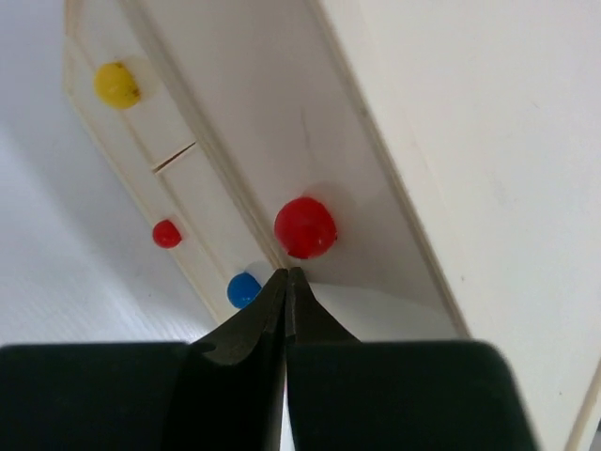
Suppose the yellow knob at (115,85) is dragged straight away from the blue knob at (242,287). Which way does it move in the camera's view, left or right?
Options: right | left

left

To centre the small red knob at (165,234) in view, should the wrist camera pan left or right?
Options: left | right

left

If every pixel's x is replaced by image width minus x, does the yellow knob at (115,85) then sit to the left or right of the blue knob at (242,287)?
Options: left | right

right

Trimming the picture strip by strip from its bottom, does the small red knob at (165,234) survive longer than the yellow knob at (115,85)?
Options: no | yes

no

